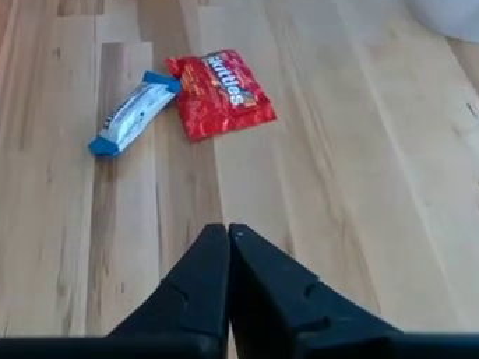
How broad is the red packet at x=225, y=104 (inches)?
2.6 in
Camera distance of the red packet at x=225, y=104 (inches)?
13.8 in
